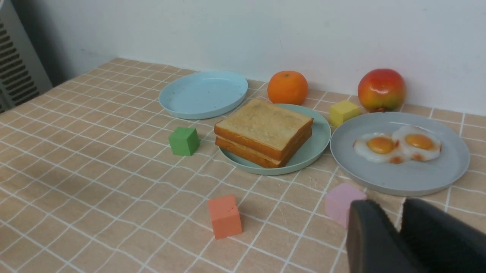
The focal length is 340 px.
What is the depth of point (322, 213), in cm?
44.4
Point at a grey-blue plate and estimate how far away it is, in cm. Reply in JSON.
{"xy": [398, 182], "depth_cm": 46.9}
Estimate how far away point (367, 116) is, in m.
0.576
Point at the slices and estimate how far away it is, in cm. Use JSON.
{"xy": [264, 123], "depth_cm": 53.4}
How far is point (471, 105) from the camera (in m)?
0.581
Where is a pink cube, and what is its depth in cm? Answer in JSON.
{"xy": [338, 203], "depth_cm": 41.1}
